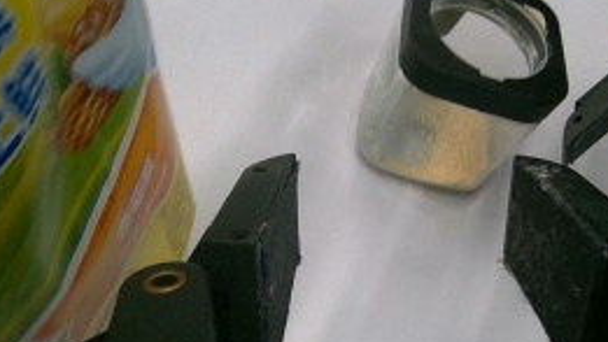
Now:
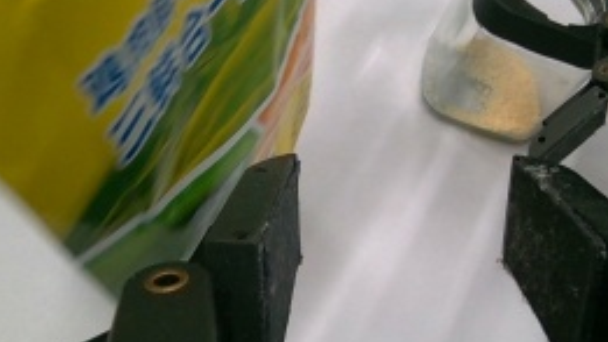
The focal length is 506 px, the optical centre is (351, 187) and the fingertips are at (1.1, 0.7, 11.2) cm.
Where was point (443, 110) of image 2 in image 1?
[381, 164]
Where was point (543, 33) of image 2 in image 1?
[476, 91]
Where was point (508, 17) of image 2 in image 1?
[437, 76]
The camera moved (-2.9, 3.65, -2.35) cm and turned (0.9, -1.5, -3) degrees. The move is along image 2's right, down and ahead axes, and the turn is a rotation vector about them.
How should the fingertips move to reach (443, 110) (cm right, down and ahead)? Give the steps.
Same point in image 1: (381, 164)
Lens distortion: small
With the camera's turn undone = (381, 164) rotated by (-0.9, 1.5, 3) degrees = (395, 174)
Parallax in y = 174 − 110 = 64 px
Pixels from centre = 174 − 187 = -13 px
Depth = (focal length × move down − pixels from centre × move ahead) ÷ parallax = (506 × 3.65 − (-13) × (-2.35)) ÷ 64 = (1846.9 − 30.55) ÷ 64 = 1816.35 ÷ 64 = 28.4 cm
Right of the camera = (x − centre x) × depth ÷ focal length = (443 − 351) × 28.4 ÷ 506 = 5.2 cm
Down from the camera = (y − centre y) × depth ÷ focal length = (110 − 187) × 28.4 ÷ 506 = -4.3 cm
From the fingertips = (right, down, depth) − fingertips = (5.2, -4.3, 28.4) − (1.1, 0.7, 11.2) = (4.1, -5.0, 17.2) cm
Between the fingers? no
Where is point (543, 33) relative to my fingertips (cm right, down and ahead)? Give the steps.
Same point in image 1: (476, 91)
Lens distortion: small
With the camera's turn undone = (476, 91) rotated by (-0.9, 1.5, 3) degrees = (494, 106)
Parallax in y = 106 − 33 = 73 px
Pixels from centre = 106 − 187 = -81 px
Depth = (focal length × move down − pixels from centre × move ahead) ÷ parallax = (506 × 3.65 − (-81) × (-2.35)) ÷ 73 = (1846.9 − 190.35) ÷ 73 = 1656.55 ÷ 73 = 22.7 cm
Right of the camera = (x − centre x) × depth ÷ focal length = (543 − 351) × 22.7 ÷ 506 = 8.6 cm
Down from the camera = (y − centre y) × depth ÷ focal length = (33 − 187) × 22.7 ÷ 506 = -6.9 cm
From the fingertips = (right, down, depth) − fingertips = (8.6, -6.9, 22.7) − (1.1, 0.7, 11.2) = (7.5, -7.6, 11.5) cm
Between the fingers? no
